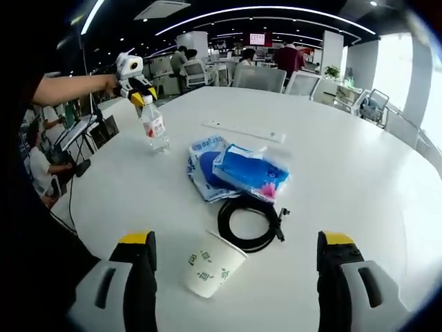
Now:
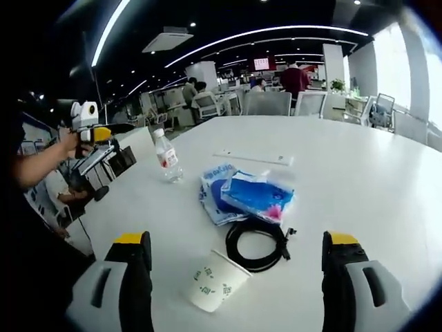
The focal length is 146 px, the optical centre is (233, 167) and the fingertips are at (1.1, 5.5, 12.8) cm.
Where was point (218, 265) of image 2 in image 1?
[216, 248]
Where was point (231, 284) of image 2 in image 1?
[229, 268]
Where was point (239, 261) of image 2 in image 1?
[232, 240]
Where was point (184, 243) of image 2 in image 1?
[173, 221]
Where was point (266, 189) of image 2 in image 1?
[262, 166]
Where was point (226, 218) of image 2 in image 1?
[217, 195]
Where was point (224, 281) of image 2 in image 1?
[222, 266]
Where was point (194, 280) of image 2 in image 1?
[189, 265]
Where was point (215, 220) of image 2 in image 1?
[206, 196]
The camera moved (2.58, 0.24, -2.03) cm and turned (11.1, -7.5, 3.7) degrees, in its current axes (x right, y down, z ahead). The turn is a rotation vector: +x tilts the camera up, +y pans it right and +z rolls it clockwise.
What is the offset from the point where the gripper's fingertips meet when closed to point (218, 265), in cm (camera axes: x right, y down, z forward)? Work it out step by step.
In image 1: (216, 248)
Lens distortion: too large to triangulate
Estimated depth: about 15.8 cm
Right of the camera: about -1.9 cm
Down from the camera: about 12.7 cm
Offset = (right, down, depth) - fingertips = (-1.9, 12.7, 15.8) - (1.1, 5.5, 12.8) = (-3.0, 7.2, 3.0) cm
If I closed now, would that point be between the fingertips? no
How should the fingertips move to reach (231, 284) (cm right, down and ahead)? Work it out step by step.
In image 1: (229, 268)
Lens distortion: too large to triangulate
Estimated depth: about 14.5 cm
Right of the camera: about -0.3 cm
Down from the camera: about 15.2 cm
Offset = (right, down, depth) - fingertips = (-0.3, 15.2, 14.5) - (1.1, 5.5, 12.8) = (-1.4, 9.7, 1.7) cm
If I closed now, would that point be between the fingertips? no
